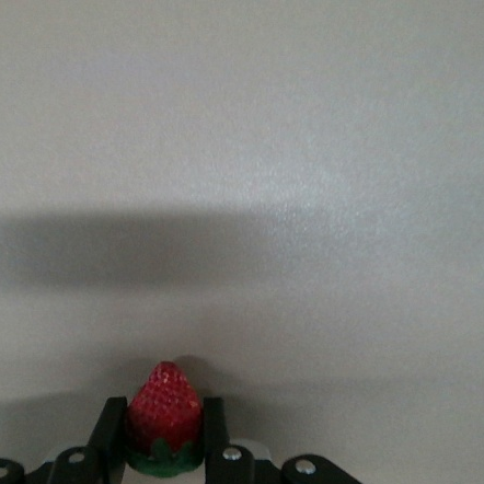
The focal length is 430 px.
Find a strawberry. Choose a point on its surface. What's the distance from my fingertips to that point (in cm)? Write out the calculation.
Where the fingertips would meet: pixel (165, 418), depth ~ 16.4 cm
Strawberry: pixel (164, 413), depth ~ 13.5 cm
Forward = object depth - fingertip depth = 13.5 - 16.4 = -2.9 cm
Right of the fingertips ~ 0.2 cm
Down from the fingertips ~ -1.2 cm
Straight-line distance = sqrt(forward**2 + right**2 + down**2) = sqrt((-2.9)**2 + 0.2**2 + (-1.2)**2) = 3.1 cm
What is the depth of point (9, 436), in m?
0.171
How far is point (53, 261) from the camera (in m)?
0.165
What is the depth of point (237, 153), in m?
0.160
